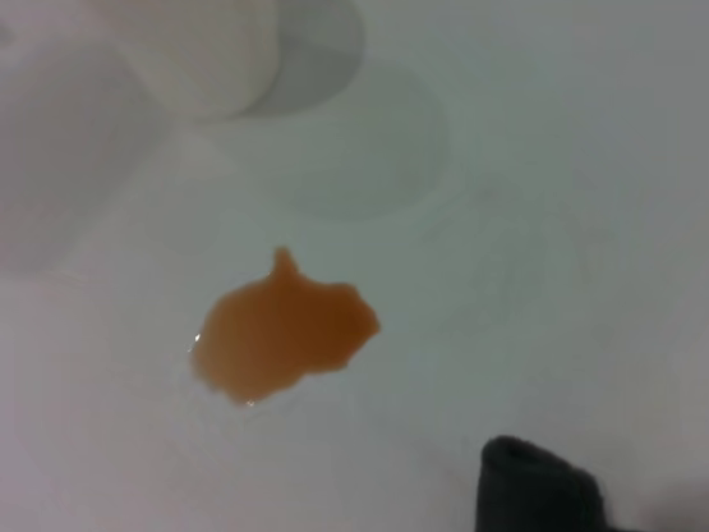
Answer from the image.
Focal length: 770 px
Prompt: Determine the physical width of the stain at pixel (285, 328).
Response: About 53 mm

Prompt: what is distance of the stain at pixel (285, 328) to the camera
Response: About 268 mm

